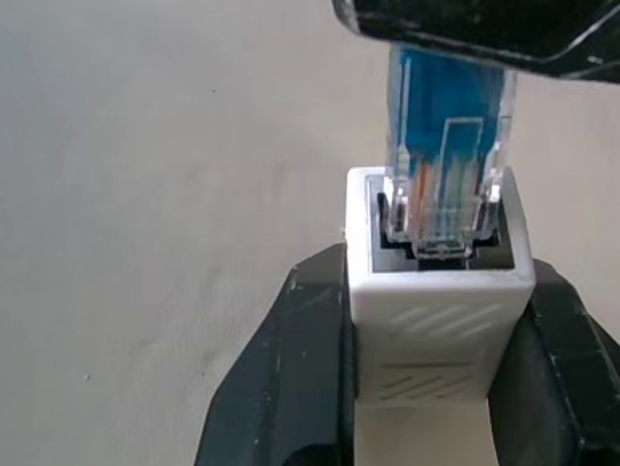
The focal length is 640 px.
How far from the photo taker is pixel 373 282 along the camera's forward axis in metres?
0.070

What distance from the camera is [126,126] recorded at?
0.115 m

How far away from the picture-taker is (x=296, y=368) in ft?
0.219

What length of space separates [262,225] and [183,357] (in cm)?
2.6

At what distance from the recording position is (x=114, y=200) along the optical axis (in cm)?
11.0

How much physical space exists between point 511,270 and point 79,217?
7.2 centimetres

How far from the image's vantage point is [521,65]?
5.7cm

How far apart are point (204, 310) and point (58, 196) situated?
3.2 cm

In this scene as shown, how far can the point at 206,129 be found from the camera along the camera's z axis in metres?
0.116

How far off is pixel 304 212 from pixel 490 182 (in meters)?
0.051

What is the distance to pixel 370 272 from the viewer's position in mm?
71

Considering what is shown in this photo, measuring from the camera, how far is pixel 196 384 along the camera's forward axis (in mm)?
100

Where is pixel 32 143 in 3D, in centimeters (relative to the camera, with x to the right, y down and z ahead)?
(-4.7, -1.5, 11.2)

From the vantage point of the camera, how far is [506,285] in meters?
0.070

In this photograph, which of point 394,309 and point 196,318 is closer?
point 394,309

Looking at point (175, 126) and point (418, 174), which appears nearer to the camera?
point (418, 174)

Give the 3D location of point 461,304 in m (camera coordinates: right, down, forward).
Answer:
(0.017, 0.008, 0.071)

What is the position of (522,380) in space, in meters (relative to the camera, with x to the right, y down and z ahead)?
(0.024, 0.017, 0.071)

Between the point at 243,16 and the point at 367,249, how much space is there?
7.1 centimetres

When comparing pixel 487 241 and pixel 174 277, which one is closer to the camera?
pixel 487 241

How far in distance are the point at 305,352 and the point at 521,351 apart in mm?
25
